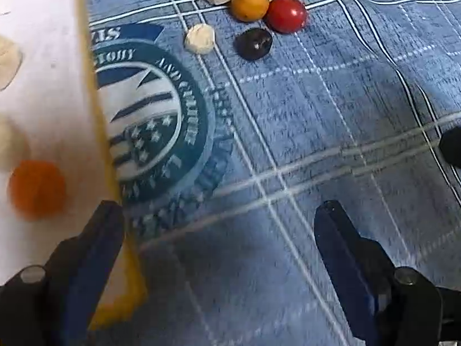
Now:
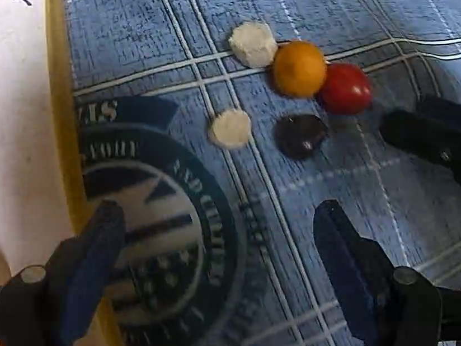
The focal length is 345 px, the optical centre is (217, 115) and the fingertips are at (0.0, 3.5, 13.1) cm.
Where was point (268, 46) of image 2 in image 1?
out of view
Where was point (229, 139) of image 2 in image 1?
[199, 42]
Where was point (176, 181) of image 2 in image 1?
[161, 71]
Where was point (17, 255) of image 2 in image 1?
[39, 133]
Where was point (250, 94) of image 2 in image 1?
[216, 22]
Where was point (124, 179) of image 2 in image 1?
[123, 74]
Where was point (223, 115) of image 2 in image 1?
[194, 27]
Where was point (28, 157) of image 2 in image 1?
[53, 64]
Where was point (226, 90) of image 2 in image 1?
[198, 19]
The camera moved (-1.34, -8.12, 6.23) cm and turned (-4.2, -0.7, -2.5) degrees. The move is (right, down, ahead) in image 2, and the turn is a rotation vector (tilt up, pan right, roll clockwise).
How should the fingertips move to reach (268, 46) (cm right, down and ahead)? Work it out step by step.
Match in image 1: out of view, so can't triangulate
Depth ~ 18.6 cm
Right of the camera = (x - centre x) * depth / focal length = (268 - 217) * 18.6 / 345 = 2.7 cm
Down from the camera = (y - centre y) * depth / focal length = (46 - 115) * 18.6 / 345 = -3.7 cm
From the fingertips = (right, down, depth) - fingertips = (2.7, -3.7, 18.6) - (0.0, 3.5, 13.1) = (2.7, -7.2, 5.5) cm
If I closed now, would that point be between the fingertips? no
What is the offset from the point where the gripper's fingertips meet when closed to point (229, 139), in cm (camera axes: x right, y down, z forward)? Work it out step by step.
Match in image 1: (199, 42)
Lens distortion: small
With the camera's turn undone = (199, 42) rotated by (4.2, 0.7, 2.5) degrees = (207, 15)
Parallax in y = 15 - 139 = -124 px
Pixels from centre = 15 - 115 = -100 px
Depth = (focal length * move down - pixels from centre * move ahead) / parallax = (345 * (-8.12) - (-100) * 6.23) / (-124) = (-2801.4 - (-623)) / (-124) = -2178.4 / (-124) = 17.6 cm
Right of the camera = (x - centre x) * depth / focal length = (229 - 217) * 17.6 / 345 = 0.6 cm
Down from the camera = (y - centre y) * depth / focal length = (139 - 115) * 17.6 / 345 = 1.2 cm
From the fingertips = (right, down, depth) - fingertips = (0.6, 1.2, 17.6) - (0.0, 3.5, 13.1) = (0.6, -2.3, 4.5) cm
If I closed now, would that point be between the fingertips? no
